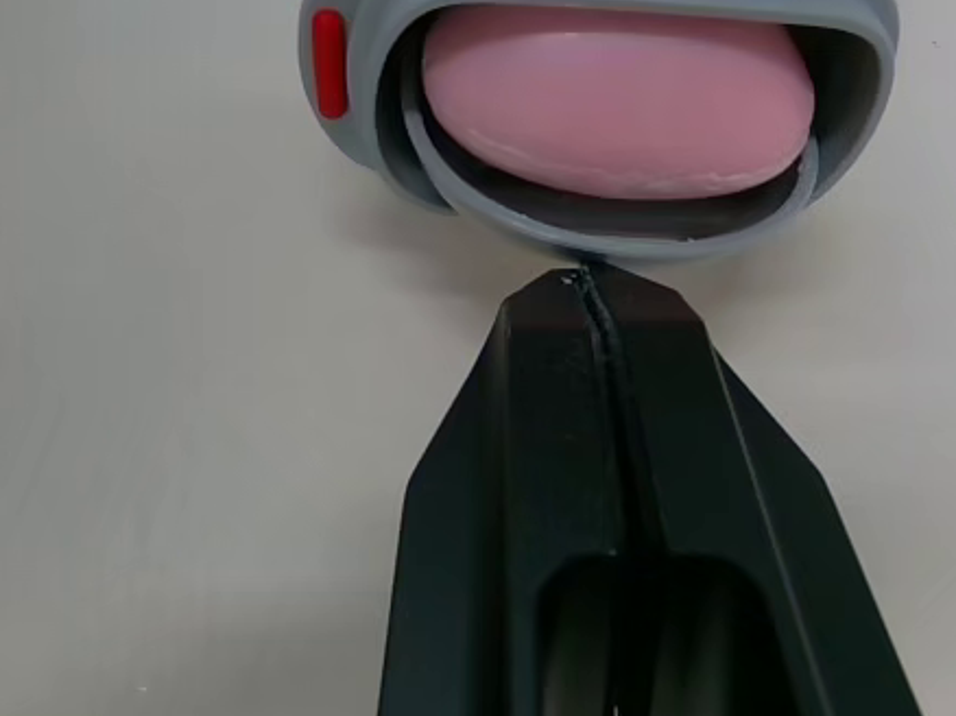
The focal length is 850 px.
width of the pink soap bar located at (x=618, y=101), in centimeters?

2.2 cm

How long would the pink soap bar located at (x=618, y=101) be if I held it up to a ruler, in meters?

0.048 m

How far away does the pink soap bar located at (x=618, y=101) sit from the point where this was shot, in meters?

0.100 m

